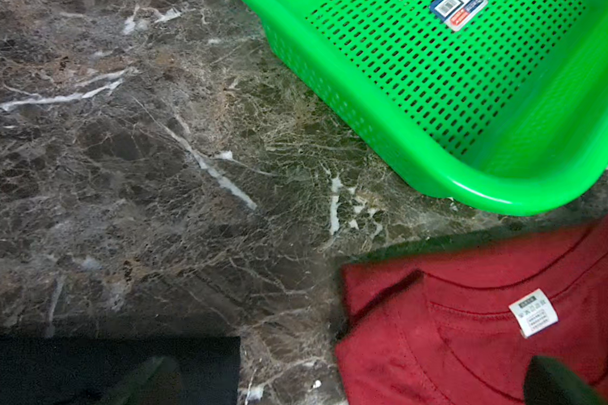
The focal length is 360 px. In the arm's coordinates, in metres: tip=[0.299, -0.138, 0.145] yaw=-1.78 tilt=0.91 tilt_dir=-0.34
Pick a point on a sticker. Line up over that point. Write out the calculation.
Sticker: pixel (460, 3)
Where the gripper would land: (314, 360)
Error right in the image ≈ 0.124 m
Error up in the image ≈ 0.279 m
Image right, in the arm's axes = (cos(yaw), sin(yaw)) = (cos(-1.78), sin(-1.78)) = (-0.208, -0.978)
Image up, in the arm's axes = (-sin(yaw), cos(yaw)) = (0.978, -0.208)
Move = error right × image right + error up × image up = 0.124 × (-0.208, -0.978) + 0.279 × (0.978, -0.208) = (0.247, -0.179) m
New position = tip + move = (0.299, -0.138) + (0.247, -0.179) = (0.546, -0.317) m
Length of the move = √(0.247² + (-0.179)²) = 0.305 m
Lined up before the move (within 0.02 m)? 0.305 ≥ 0.02, so no
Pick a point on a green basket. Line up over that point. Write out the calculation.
Green basket: pixel (495, 110)
Where the gripper would land: (314, 360)
Error right in the image ≈ 0.143 m
Error up in the image ≈ 0.174 m
Image right, in the arm's axes = (cos(yaw), sin(yaw)) = (cos(-1.78), sin(-1.78)) = (-0.208, -0.978)
Image up, in the arm's axes = (-sin(yaw), cos(yaw)) = (0.978, -0.208)
Move = error right × image right + error up × image up = 0.143 × (-0.208, -0.978) + 0.174 × (0.978, -0.208) = (0.140, -0.176) m
New position = tip + move = (0.299, -0.138) + (0.140, -0.176) = (0.439, -0.314) m
Length of the move = √(0.140² + (-0.176)²) = 0.225 m
Lined up before the move (within 0.02 m)? 0.225 ≥ 0.02, so no
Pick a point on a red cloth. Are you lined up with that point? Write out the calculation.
Red cloth: pixel (435, 354)
Where the gripper would land: (314, 360)
Error right in the image ≈ 0.070 m
Error up in the image ≈ 0.004 m
Image right, in the arm's axes = (cos(yaw), sin(yaw)) = (cos(-1.78), sin(-1.78)) = (-0.208, -0.978)
Image up, in the arm's axes = (-sin(yaw), cos(yaw)) = (0.978, -0.208)
Move = error right × image right + error up × image up = 0.070 × (-0.208, -0.978) + 0.004 × (0.978, -0.208) = (-0.011, -0.069) m
New position = tip + move = (0.299, -0.138) + (-0.011, -0.069) = (0.288, -0.207) m
Length of the move = √((-0.011)² + (-0.069)²) = 0.070 m
Lined up (within 0.02 m)? 0.070 ≥ 0.02, so no
